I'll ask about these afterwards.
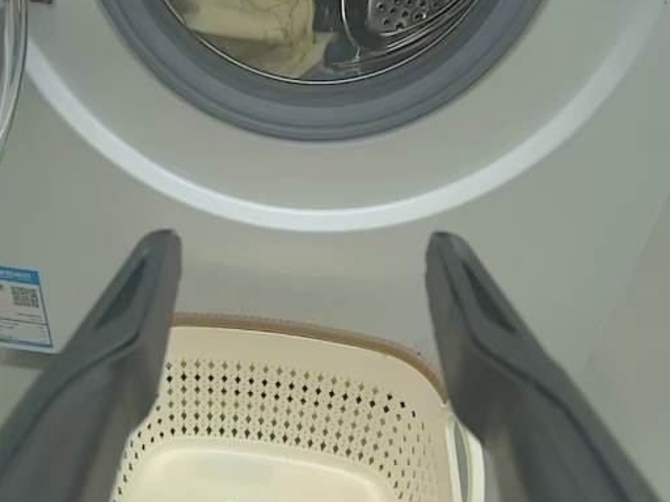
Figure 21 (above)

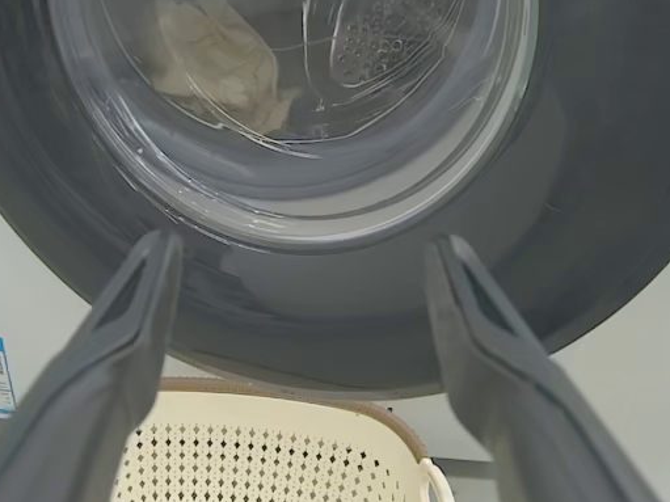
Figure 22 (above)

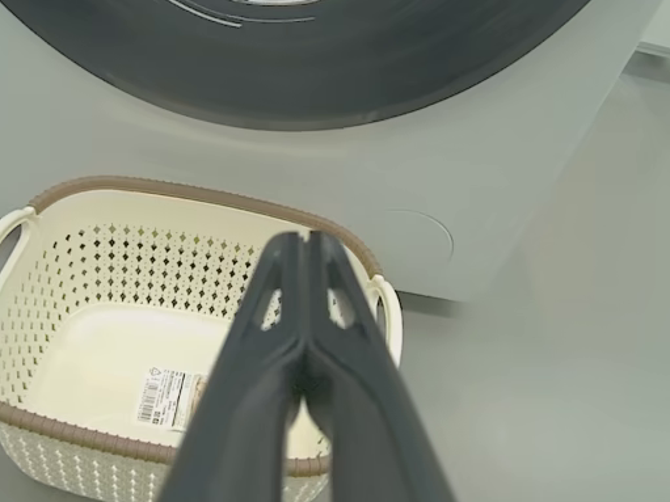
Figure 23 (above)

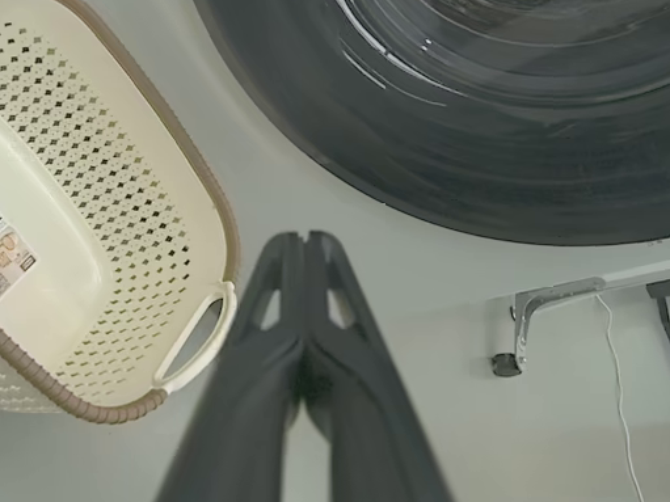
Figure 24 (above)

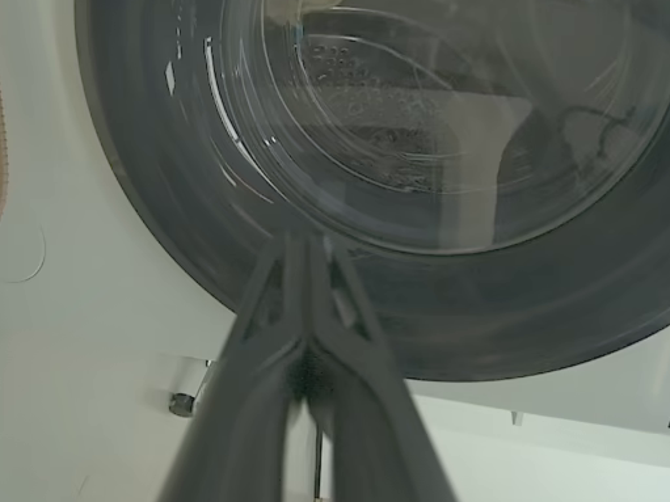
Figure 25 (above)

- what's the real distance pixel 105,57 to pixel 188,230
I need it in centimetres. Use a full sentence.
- Measured point to point, pixel 105,57 and pixel 188,230 are 13.9cm apart.
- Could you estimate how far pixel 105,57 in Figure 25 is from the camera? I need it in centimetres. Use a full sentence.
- The distance between the lens and pixel 105,57 in Figure 25 is 41.0cm.
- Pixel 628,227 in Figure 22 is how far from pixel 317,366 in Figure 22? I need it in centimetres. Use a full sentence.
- The direct distance between pixel 317,366 in Figure 22 and pixel 628,227 in Figure 22 works out to 21.0cm.
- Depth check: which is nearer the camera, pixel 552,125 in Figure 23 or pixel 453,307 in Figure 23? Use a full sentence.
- Between pixel 453,307 in Figure 23 and pixel 552,125 in Figure 23, the nearer to the camera turns out to be pixel 552,125 in Figure 23.
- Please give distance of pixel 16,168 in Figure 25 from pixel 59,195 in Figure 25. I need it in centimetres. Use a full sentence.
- The real-world distance between pixel 16,168 in Figure 25 and pixel 59,195 in Figure 25 is approximately 4.1cm.
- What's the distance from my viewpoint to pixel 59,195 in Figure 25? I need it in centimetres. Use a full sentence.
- From the lens, pixel 59,195 in Figure 25 is about 51.5cm away.
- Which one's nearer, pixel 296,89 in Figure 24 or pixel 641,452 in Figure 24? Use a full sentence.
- Of the two, pixel 296,89 in Figure 24 and pixel 641,452 in Figure 24, the one nearest the camera is pixel 296,89 in Figure 24.
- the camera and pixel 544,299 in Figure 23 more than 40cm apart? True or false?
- True
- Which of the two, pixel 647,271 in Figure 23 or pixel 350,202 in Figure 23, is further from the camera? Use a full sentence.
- From the camera's viewpoint, the farther of pixel 647,271 in Figure 23 and pixel 350,202 in Figure 23 is pixel 647,271 in Figure 23.
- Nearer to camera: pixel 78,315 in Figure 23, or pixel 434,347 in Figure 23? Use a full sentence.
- Comparing how far pixel 78,315 in Figure 23 and pixel 434,347 in Figure 23 are from the camera, the nearer is pixel 78,315 in Figure 23.
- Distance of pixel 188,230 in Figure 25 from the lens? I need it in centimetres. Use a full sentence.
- Looking through the camera, pixel 188,230 in Figure 25 is about 47.7cm away.
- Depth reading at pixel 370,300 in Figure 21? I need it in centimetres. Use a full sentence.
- The depth of pixel 370,300 in Figure 21 is 58.9cm.
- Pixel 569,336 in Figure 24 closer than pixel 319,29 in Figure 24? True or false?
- False
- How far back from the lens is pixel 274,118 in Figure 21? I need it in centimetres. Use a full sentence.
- Along the camera's viewing axis, pixel 274,118 in Figure 21 is 49.6cm out.
